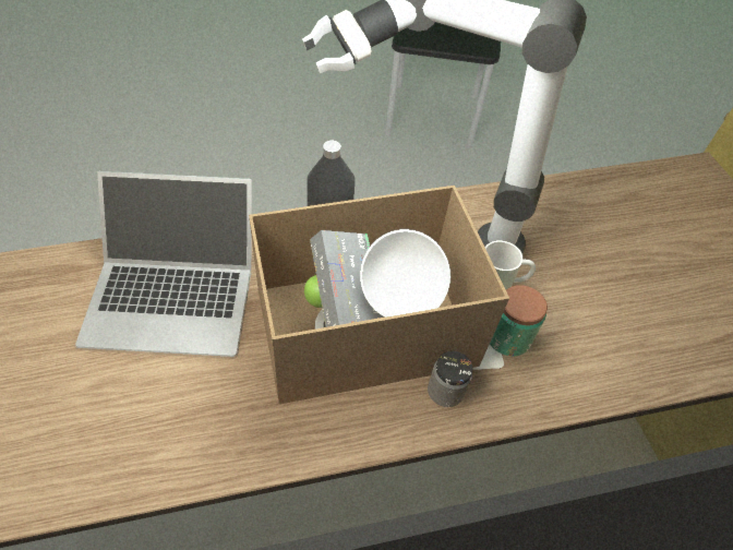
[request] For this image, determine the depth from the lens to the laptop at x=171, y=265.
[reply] 4.0 feet.
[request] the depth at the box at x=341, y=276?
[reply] 3.4 feet.
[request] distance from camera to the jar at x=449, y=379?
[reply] 3.4 feet.
